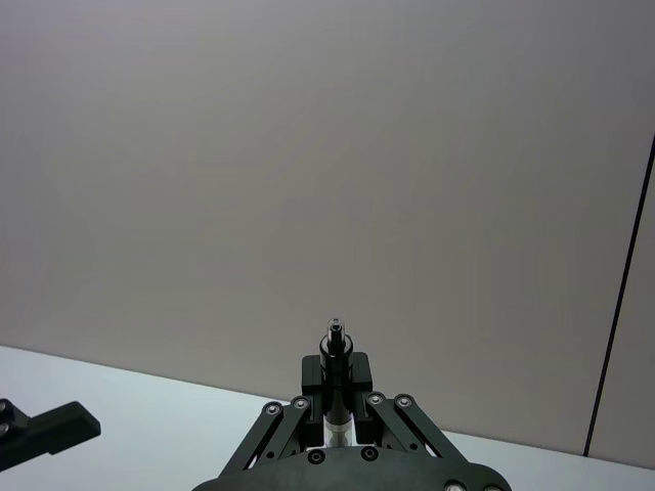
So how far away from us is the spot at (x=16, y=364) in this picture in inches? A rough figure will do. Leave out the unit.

27

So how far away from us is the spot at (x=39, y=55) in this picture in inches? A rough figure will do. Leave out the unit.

20

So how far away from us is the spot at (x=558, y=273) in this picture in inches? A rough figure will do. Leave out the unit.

16

